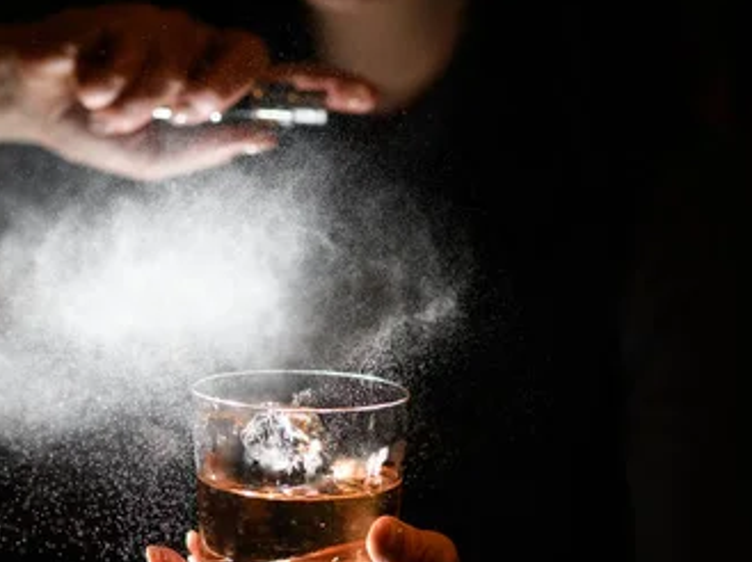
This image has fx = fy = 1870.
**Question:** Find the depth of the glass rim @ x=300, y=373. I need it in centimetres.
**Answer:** 72.9 cm

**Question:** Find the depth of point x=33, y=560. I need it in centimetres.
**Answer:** 82.0 cm

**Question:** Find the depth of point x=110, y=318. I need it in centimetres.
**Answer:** 76.2 cm

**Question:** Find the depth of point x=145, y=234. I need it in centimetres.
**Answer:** 74.9 cm

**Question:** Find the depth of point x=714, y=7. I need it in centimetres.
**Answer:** 75.7 cm

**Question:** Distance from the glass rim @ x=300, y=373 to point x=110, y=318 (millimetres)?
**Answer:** 87 mm

